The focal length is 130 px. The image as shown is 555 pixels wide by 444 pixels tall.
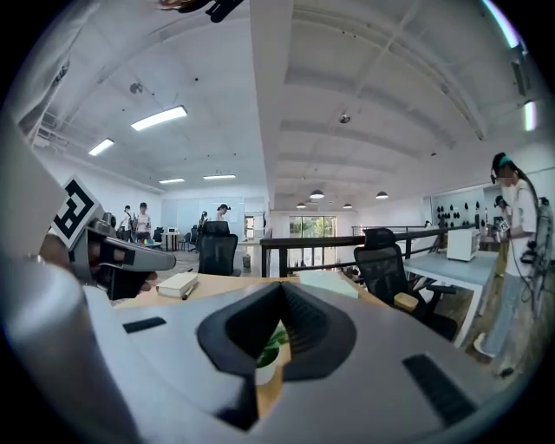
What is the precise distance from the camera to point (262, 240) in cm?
95.7

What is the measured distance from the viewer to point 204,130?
2.853 meters

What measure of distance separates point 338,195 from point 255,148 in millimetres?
4831

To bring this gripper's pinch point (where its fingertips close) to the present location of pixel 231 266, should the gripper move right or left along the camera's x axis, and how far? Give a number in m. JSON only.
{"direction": "left", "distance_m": 0.618}

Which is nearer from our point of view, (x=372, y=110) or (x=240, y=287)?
(x=240, y=287)

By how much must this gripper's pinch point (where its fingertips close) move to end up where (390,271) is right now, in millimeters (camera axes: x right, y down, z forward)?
(842, 354, 692)

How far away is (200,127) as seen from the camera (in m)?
2.703

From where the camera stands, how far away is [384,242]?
892 mm

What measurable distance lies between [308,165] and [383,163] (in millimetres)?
3064

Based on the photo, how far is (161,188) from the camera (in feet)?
15.259

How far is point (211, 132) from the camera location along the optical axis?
2.981 meters

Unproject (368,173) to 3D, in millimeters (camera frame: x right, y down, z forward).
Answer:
(3735, -2001, 4877)

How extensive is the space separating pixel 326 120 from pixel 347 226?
5114 mm

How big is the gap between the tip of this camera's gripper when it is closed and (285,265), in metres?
0.928

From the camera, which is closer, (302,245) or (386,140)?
(302,245)

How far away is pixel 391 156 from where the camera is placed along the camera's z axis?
144.23 inches

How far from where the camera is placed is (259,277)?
84.9cm

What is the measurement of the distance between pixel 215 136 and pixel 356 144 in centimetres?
427.2

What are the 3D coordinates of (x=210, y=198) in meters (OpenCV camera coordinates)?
(-3.055, -0.896, 5.087)

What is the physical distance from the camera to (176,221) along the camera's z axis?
4.623 meters

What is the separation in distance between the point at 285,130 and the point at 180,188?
16.572 feet

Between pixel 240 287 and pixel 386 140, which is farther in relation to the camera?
pixel 386 140

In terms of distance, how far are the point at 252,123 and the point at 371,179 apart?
18.679 ft

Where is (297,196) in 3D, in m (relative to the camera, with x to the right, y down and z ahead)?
(0.795, -1.180, 6.637)

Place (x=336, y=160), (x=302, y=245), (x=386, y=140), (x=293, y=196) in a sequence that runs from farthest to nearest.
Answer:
(x=293, y=196) → (x=336, y=160) → (x=386, y=140) → (x=302, y=245)

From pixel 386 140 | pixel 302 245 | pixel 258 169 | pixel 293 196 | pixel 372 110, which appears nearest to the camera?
pixel 302 245

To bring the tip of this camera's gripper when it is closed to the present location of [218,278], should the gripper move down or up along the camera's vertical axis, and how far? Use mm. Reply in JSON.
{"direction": "down", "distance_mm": 350}
